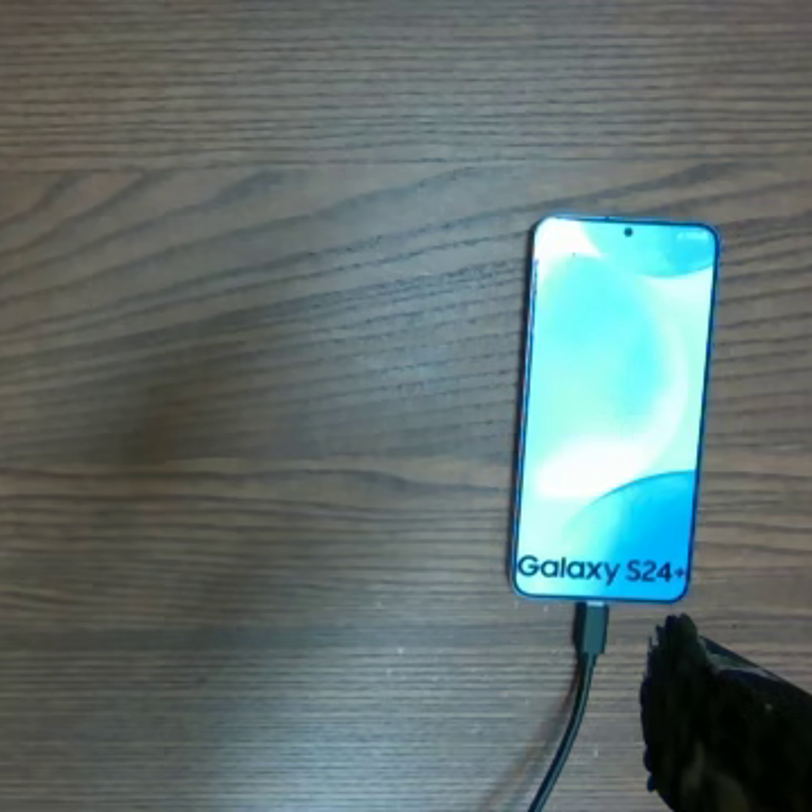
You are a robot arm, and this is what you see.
Input: Distance from the jaw tips to the phone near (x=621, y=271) along the approach axis? No need to be exact.
Output: 22 cm ahead.
Input: How should I move, left or right, to get my gripper in line with the phone?
Output: Easy: right.
